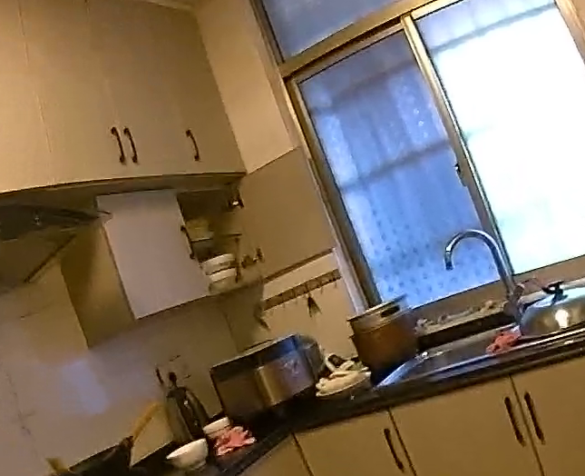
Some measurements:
Q: Of the surface at (492, 122) and the surface at (356, 99), is the latter farther from the camera? Return a boolean.
A: true
Q: Straight-line distance, the surface at (248, 104) to the surface at (492, 122)? [meters] Reply in plain English.
A: The distance of the surface at (248, 104) from the surface at (492, 122) is about 0.99 meters.
Q: Let me check the distance from the surface at (185, 154) to the surface at (450, 45). [meters] Reply in plain English.
A: The direct distance between the surface at (185, 154) and the surface at (450, 45) works out to 1.05 meters.
Q: How far is the surface at (149, 62) located from the surface at (73, 307)? [meters] Reply in plain English.
A: Straight-line distance, the surface at (149, 62) to the surface at (73, 307): 0.95 meters.
Q: Looking at this photo, what's the depth of the surface at (149, 62)? [meters] Reply in plain English.
A: The z-distance from the camera to the surface at (149, 62) is 2.07 meters.
Q: Tell which is farther away: the surface at (248, 104) or the surface at (73, 307). Reply in plain English.
A: From the camera's viewpoint, the farther of the surface at (248, 104) and the surface at (73, 307) is the surface at (248, 104).
Q: Say the depth of the surface at (185, 154). [meters] Reply in plain English.
A: The distance between the lens and the surface at (185, 154) is 2.05 meters.
